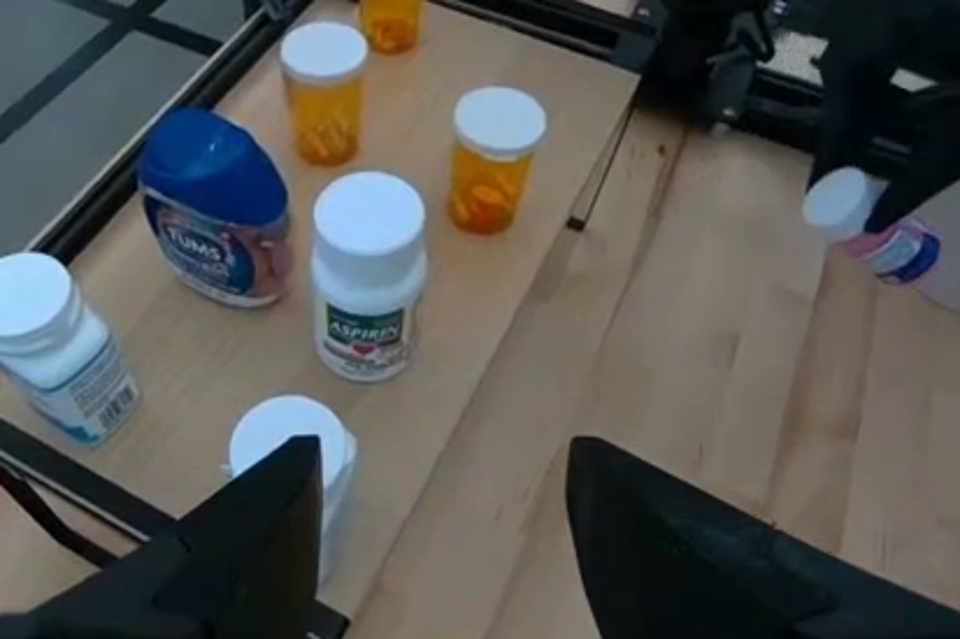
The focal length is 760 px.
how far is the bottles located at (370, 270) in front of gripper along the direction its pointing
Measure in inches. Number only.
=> 7.3
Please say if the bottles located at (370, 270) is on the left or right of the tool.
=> left
